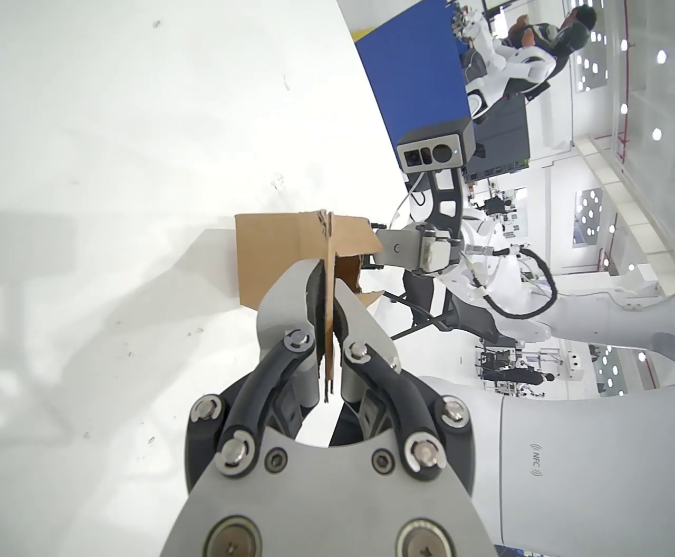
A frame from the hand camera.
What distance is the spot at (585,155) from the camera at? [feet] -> 16.9 feet
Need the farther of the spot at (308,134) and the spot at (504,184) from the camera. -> the spot at (504,184)
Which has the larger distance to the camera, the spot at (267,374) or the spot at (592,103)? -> the spot at (592,103)
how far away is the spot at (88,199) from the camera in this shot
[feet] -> 0.5 feet
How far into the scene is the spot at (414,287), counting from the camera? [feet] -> 4.8 feet
